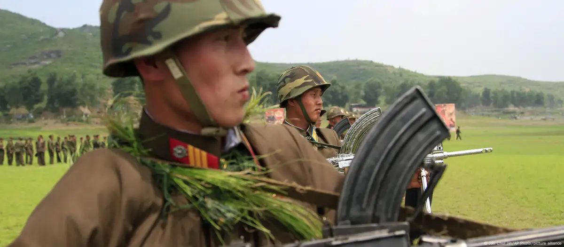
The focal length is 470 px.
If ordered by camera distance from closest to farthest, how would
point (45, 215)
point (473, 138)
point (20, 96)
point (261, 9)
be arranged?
point (45, 215)
point (261, 9)
point (473, 138)
point (20, 96)

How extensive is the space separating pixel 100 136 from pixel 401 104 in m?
1.34

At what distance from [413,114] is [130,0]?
3.88ft

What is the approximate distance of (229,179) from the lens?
181 cm

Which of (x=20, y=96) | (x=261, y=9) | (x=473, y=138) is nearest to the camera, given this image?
(x=261, y=9)

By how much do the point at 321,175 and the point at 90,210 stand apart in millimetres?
993

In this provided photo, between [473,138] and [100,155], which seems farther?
[473,138]

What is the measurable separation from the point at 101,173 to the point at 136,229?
238 mm

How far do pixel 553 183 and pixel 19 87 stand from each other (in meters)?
81.6

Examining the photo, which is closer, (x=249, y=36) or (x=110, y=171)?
(x=110, y=171)

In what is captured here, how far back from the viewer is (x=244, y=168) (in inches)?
77.3

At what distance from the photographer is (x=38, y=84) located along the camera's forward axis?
76.9 meters

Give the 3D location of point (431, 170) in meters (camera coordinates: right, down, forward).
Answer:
(0.62, 0.20, 1.95)

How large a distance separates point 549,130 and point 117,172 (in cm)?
7066

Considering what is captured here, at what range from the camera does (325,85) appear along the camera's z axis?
19.4 feet

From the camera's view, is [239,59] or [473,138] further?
[473,138]

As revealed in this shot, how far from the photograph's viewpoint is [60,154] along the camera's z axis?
32.7 meters

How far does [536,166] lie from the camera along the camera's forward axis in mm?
20641

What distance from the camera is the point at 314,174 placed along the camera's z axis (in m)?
2.13

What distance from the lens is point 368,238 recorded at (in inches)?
63.6

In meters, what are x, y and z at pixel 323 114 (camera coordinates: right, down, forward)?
(0.70, -0.16, 8.00)

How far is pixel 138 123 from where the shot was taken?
1.97 m

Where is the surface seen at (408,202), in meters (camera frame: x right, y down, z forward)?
(1.82, 1.13, 6.74)
